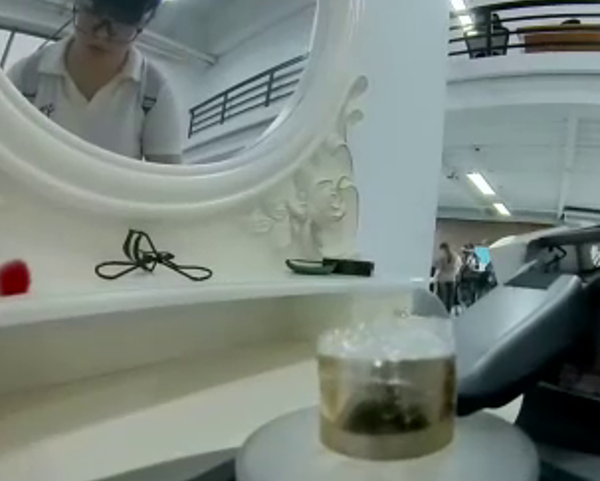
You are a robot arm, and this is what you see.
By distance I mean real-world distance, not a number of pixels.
Straight-line distance, the spot at pixel (236,402) to the spot at pixel (496,38): 366.3 cm.
Relative to the camera, the spot at pixel (365,125) sits at a depth of 50.1 cm.
Looking through the camera, the spot at pixel (371,133) is about 51.7 cm away.
Ranking the spot at pixel (236,402) and the spot at pixel (496,38) by depth, the farther comes out as the spot at pixel (496,38).
